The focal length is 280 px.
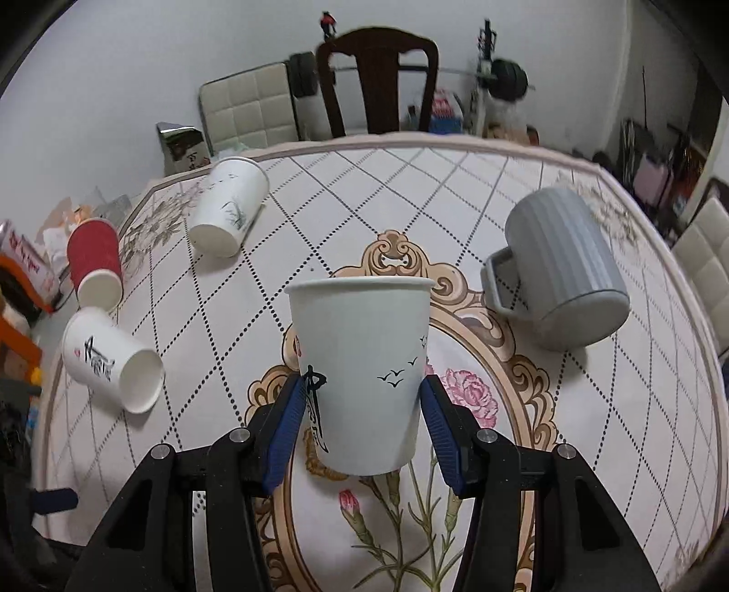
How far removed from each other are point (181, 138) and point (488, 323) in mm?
998

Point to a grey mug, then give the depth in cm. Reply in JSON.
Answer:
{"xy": [565, 269], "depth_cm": 13.9}

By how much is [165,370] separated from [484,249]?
30.0 cm

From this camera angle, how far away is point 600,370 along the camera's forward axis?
0.164 metres

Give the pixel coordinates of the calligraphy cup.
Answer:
(109, 364)

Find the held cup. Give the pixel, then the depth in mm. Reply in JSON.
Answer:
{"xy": [359, 369], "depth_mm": 100}

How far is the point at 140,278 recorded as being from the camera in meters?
0.252

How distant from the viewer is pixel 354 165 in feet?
1.085

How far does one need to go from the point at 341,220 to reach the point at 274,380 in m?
0.166

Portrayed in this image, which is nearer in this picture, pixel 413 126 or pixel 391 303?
pixel 391 303

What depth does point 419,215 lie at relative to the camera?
0.869ft

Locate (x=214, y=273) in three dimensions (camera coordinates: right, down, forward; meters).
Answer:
(-0.143, -0.035, 0.243)

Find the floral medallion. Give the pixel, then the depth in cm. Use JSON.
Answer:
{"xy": [501, 364], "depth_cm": 17.7}

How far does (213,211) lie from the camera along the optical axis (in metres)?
0.214

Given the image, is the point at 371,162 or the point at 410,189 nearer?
the point at 410,189

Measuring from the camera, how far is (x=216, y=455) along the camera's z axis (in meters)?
0.061

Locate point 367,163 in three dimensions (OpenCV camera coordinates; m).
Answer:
(0.006, -0.191, 0.331)

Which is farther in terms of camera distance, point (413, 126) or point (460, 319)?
point (413, 126)

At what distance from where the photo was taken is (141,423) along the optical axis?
0.534 feet

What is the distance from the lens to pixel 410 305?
0.331 ft

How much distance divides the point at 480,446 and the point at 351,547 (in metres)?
0.120

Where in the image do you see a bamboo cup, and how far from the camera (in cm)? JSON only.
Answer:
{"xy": [227, 205], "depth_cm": 22.1}
